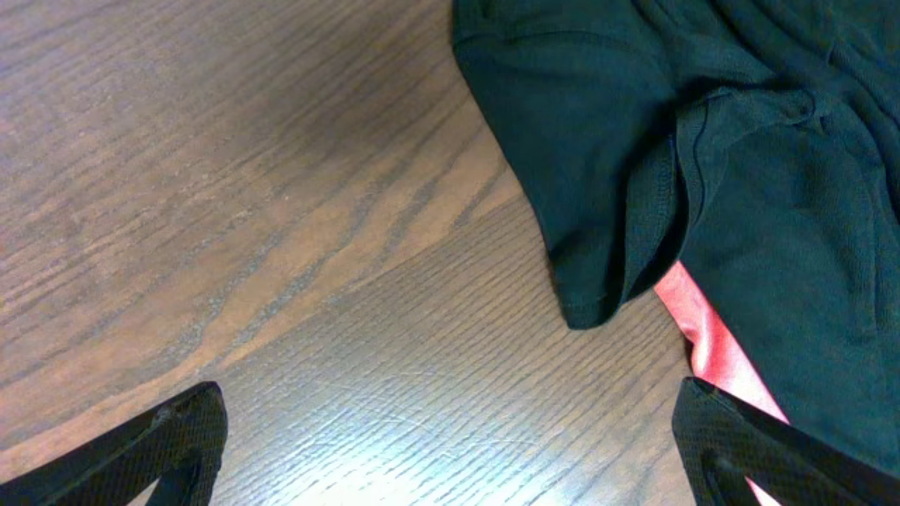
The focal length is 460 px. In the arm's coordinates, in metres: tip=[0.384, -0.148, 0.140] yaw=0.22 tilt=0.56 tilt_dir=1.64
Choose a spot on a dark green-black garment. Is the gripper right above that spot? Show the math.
Dark green-black garment: at (692, 117)
Where the gripper would land: (421, 350)
Offset right in the picture ≈ 0.139 m
Offset up in the picture ≈ 0.121 m
Picture right, in the arm's axes = (cos(yaw), sin(yaw)) = (cos(0.22), sin(0.22)) = (0.976, 0.218)
Picture up, in the arm's axes = (-sin(yaw), cos(yaw)) = (-0.218, 0.976)
Move = offset right · picture right + offset up · picture up = 0.139 · (0.976, 0.218) + 0.121 · (-0.218, 0.976) = (0.109, 0.148) m
New position = tip + move = (0.384, -0.148) + (0.109, 0.148) = (0.493, 0.000) m
Distance to move = √(0.109² + 0.148²) = 0.184 m
Lined up (within 0.02 m)? 0.184 ≥ 0.02, so no
